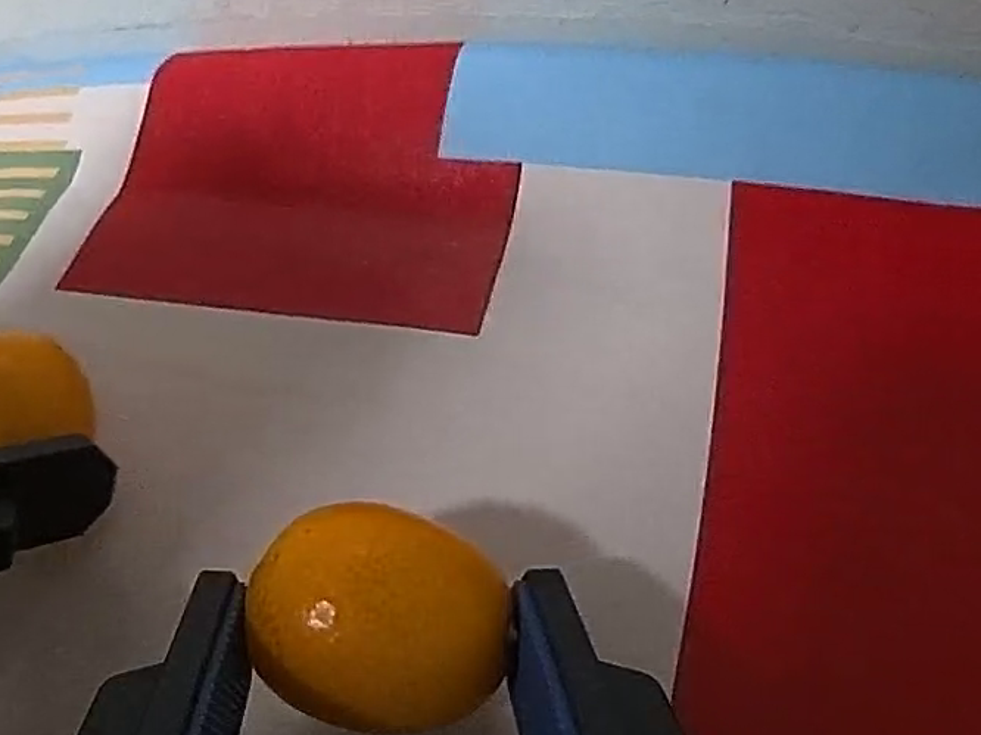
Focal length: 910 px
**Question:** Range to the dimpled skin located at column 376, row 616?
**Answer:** 10 centimeters

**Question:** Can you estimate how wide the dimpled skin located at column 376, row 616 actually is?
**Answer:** 3 centimeters

